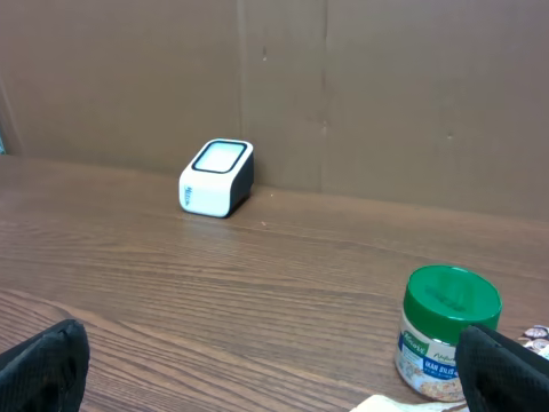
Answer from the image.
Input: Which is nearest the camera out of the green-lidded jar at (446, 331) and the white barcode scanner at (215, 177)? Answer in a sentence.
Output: From the camera's viewpoint, the closer of the green-lidded jar at (446, 331) and the white barcode scanner at (215, 177) is the green-lidded jar.
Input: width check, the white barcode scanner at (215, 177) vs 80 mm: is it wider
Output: Yes
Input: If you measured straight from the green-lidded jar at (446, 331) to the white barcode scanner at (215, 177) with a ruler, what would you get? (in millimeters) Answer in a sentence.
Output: The estimated distance from the white barcode scanner at (215, 177) to the green-lidded jar at (446, 331) is 387 mm.
